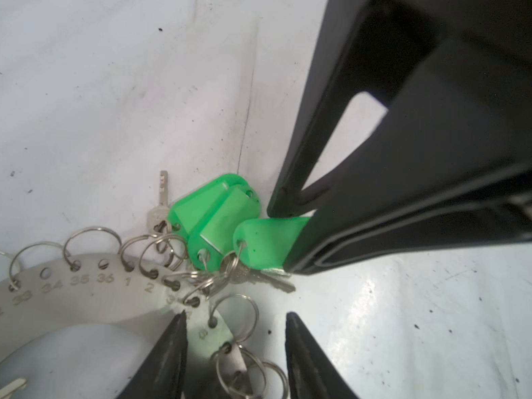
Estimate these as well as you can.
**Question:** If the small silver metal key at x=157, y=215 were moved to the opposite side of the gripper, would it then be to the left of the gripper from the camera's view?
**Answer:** no

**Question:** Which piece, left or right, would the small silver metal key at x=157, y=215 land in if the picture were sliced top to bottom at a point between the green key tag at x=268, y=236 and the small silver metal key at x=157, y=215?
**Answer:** left

